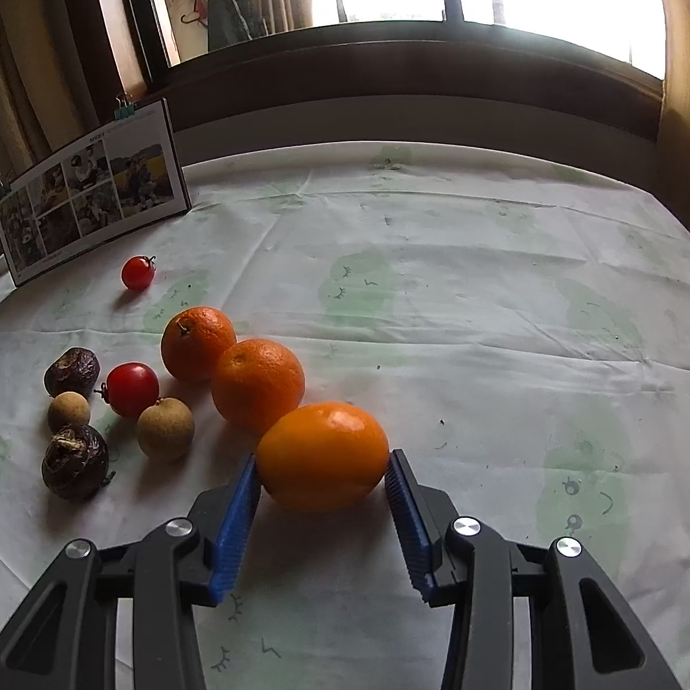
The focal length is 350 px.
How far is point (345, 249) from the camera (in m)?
0.233
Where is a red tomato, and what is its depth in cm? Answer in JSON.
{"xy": [130, 388], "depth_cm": 15.4}
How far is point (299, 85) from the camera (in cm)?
51.5
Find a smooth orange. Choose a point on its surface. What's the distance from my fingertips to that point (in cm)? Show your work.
Where the fingertips would meet: pixel (326, 466), depth: about 12.9 cm
Smooth orange: pixel (324, 456), depth: about 10.4 cm
Ahead = object depth - fingertip depth = 10.4 - 12.9 = -2.5 cm
Right of the fingertips: about -0.1 cm
Down from the fingertips: about -1.0 cm
Distance = sqrt(ahead^2 + right^2 + down^2) = sqrt((-2.5)^2 + (-0.1)^2 + (-1.0)^2) = 2.7 cm
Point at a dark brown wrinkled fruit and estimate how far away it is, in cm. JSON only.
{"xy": [75, 372], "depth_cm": 16.9}
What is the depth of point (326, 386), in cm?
16.0
